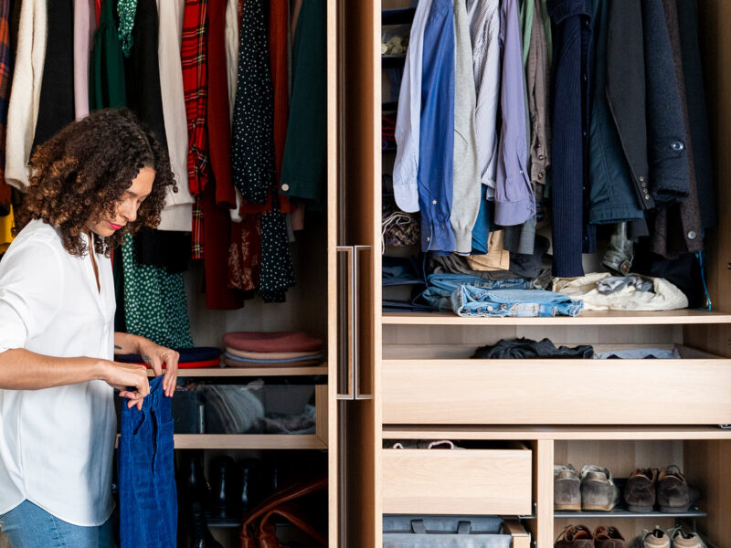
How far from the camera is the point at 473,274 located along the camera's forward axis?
251 centimetres

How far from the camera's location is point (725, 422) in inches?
88.9

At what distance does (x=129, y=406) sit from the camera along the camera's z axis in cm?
161

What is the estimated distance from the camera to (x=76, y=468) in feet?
4.99

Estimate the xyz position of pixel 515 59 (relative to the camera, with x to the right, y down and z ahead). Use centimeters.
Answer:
(42, -61, 229)

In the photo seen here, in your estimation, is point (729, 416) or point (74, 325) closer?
point (74, 325)

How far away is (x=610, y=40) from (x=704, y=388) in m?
1.00

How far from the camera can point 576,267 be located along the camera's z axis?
2.31 m

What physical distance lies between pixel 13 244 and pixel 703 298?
79.3 inches

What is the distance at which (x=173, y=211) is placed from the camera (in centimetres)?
229

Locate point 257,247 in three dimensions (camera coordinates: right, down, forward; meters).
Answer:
(-0.33, -0.08, 2.38)

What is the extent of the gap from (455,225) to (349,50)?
2.03 feet

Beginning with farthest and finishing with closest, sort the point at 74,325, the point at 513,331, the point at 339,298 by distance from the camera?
the point at 513,331 → the point at 339,298 → the point at 74,325

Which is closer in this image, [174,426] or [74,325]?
[74,325]

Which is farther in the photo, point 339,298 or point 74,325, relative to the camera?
point 339,298

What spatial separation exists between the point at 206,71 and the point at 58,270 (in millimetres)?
1029

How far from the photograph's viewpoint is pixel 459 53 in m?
2.29

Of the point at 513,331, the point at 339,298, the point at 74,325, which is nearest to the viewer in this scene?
the point at 74,325

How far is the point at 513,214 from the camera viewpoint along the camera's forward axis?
2.28 m

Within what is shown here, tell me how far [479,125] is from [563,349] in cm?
69

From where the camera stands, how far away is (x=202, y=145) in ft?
7.45

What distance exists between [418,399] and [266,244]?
0.62 m

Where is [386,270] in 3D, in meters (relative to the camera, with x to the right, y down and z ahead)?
(0.06, -0.01, 2.48)
